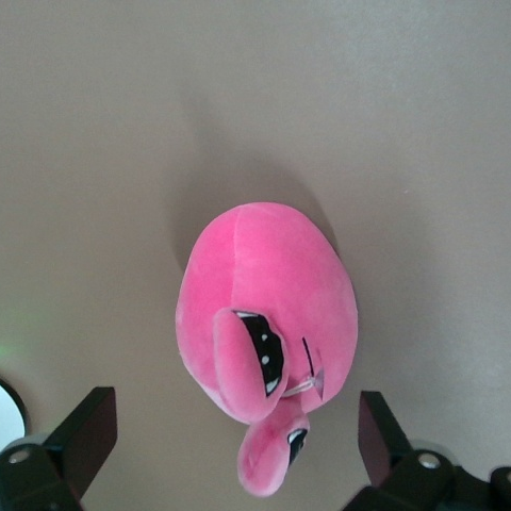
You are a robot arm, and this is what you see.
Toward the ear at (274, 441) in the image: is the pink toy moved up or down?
down
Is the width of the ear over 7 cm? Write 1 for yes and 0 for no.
0
